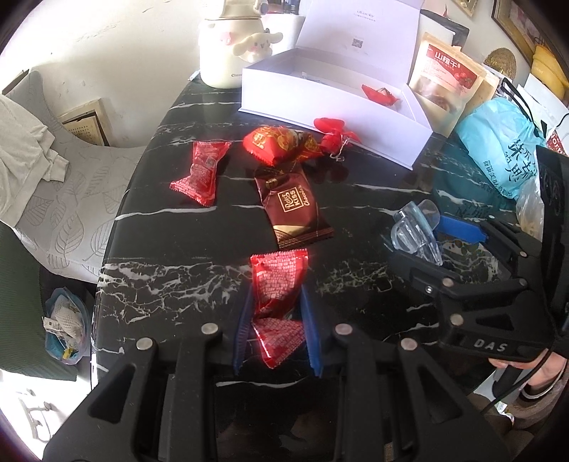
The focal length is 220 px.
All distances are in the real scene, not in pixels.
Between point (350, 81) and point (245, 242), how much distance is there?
381mm

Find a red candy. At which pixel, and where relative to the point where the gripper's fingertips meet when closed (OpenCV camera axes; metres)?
(278, 284), offset (0.001, -0.004, -0.013)

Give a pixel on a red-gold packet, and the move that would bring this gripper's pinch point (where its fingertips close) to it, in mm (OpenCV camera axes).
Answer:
[277,144], offset (1, -98, 25)

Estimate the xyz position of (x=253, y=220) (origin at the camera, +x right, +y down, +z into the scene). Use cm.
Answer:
(-1.7, -0.6, 15.8)

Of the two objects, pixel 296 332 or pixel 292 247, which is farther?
pixel 292 247

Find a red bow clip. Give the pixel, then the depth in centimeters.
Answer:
[332, 137], 19.4 centimeters

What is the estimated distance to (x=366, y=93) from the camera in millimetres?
292

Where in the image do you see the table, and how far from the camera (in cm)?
(170, 249), 13.8 cm

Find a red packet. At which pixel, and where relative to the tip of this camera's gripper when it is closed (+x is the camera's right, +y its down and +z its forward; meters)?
(200,172), offset (-0.061, -0.079, 0.032)

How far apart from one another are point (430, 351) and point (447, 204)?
6.67 inches

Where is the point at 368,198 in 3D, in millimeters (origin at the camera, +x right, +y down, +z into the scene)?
(81, -26, 183)

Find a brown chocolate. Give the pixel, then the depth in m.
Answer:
[293,209], 0.153 m

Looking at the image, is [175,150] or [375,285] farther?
[175,150]

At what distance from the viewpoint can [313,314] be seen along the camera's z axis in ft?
0.289

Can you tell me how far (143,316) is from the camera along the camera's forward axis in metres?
0.111

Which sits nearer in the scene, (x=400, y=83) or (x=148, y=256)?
(x=148, y=256)

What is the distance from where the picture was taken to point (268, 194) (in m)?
0.161

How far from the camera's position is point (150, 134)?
655mm

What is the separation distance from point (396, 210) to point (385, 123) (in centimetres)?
9.5

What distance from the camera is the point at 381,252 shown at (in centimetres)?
15.4

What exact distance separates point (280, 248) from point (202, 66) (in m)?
0.296

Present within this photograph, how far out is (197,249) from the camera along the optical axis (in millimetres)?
141

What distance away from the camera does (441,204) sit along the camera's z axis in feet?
0.642
